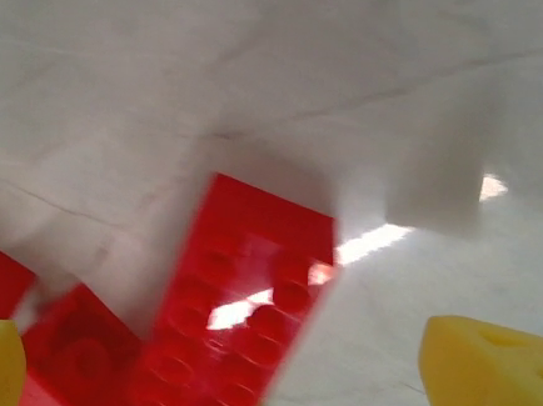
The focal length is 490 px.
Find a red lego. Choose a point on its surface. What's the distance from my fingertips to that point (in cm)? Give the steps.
Where the fingertips would meet: pixel (219, 344), depth: about 9.3 cm
Red lego: pixel (260, 247), depth: about 10.1 cm
Forward = object depth - fingertip depth = 10.1 - 9.3 = 0.8 cm
Right of the fingertips: about 0.9 cm
Down from the fingertips: about -1.7 cm
Total distance = sqrt(forward^2 + right^2 + down^2) = sqrt(0.8^2 + 0.9^2 + (-1.7)^2) = 2.1 cm
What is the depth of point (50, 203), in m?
0.13
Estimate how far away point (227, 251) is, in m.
0.10
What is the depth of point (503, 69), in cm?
9.6
